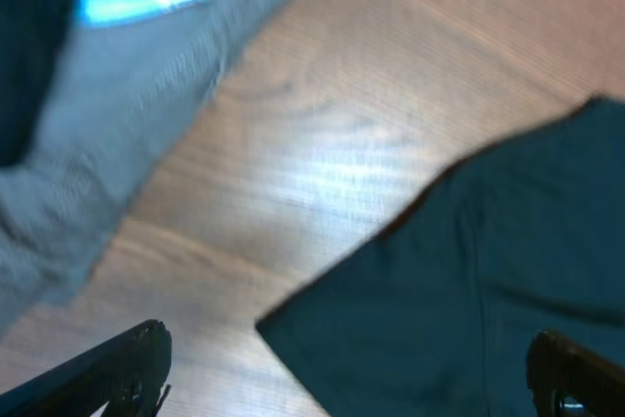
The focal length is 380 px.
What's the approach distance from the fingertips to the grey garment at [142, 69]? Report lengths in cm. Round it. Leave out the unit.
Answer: 12
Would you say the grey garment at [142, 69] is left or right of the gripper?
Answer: left
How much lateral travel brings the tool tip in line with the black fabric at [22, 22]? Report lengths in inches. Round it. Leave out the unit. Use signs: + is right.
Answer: -5
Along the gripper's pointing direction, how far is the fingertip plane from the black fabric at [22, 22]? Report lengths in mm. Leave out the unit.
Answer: 90
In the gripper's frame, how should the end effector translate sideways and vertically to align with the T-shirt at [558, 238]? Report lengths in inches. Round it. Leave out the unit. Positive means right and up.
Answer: 7, -4
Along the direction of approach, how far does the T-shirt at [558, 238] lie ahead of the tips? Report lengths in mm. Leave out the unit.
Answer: 207
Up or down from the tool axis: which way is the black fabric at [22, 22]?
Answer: up
